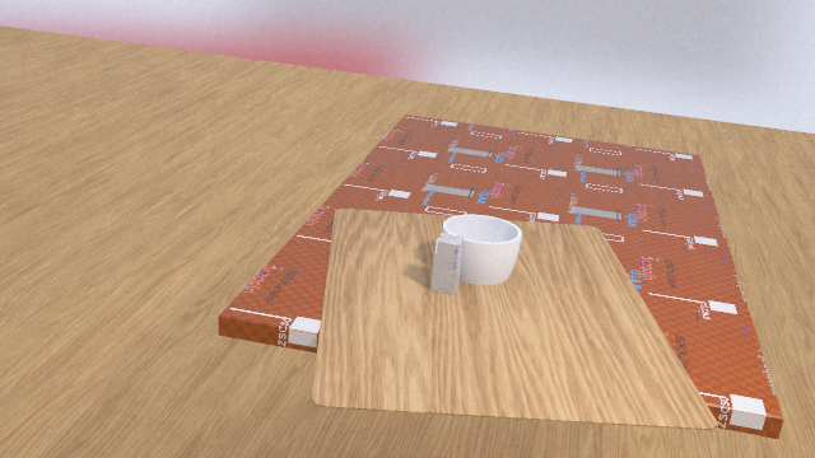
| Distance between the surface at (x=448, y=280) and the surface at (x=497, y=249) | 0.08 m |
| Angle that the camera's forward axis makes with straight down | 69 degrees |
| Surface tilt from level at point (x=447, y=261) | 90 degrees |
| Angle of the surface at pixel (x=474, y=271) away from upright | 11 degrees |
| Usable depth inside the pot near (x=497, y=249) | 0.06 m |
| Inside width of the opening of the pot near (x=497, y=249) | 0.10 m |
